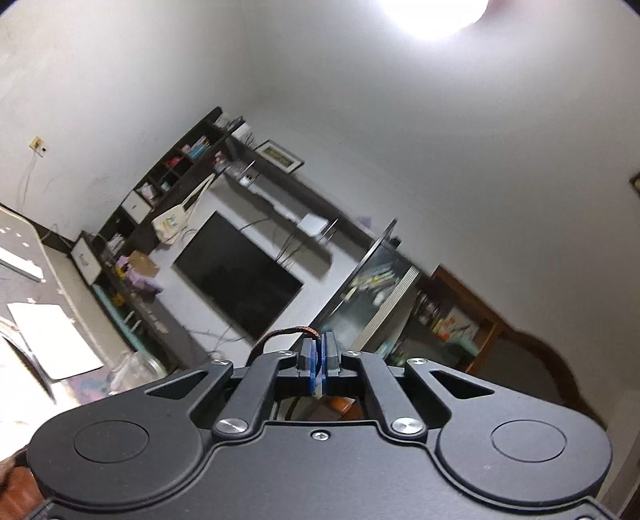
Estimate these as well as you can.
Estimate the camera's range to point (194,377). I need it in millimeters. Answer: Looks like 75mm.
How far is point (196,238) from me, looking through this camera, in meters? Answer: Close to 2.562m.
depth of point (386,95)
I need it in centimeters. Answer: It's about 202.6cm away.
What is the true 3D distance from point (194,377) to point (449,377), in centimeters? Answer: Roughly 7.2cm in a straight line.
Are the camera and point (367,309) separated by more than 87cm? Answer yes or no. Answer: yes
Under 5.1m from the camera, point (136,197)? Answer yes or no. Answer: yes
